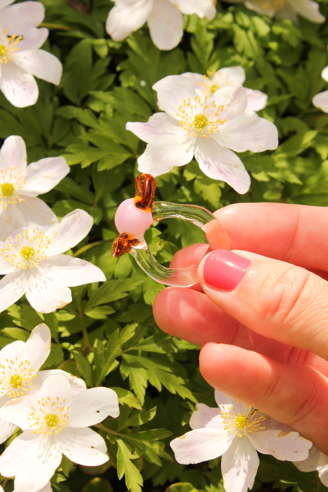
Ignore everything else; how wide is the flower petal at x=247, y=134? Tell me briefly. The flower petal at x=247, y=134 is approximately 0.9 centimeters in width.
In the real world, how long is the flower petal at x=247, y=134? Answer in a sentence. At full length, the flower petal at x=247, y=134 measures close to 1.9 centimeters.
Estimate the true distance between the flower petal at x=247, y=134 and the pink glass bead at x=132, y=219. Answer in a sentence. In the real scene, the flower petal at x=247, y=134 and the pink glass bead at x=132, y=219 are separated by 4.9 centimeters, point to point.
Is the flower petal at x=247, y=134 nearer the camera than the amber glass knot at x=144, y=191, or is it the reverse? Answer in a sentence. Out of the flower petal at x=247, y=134 and the amber glass knot at x=144, y=191, closest to the camera is the amber glass knot.
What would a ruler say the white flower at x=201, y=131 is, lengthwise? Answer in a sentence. The actual length of the white flower at x=201, y=131 is close to 4.2 centimeters.
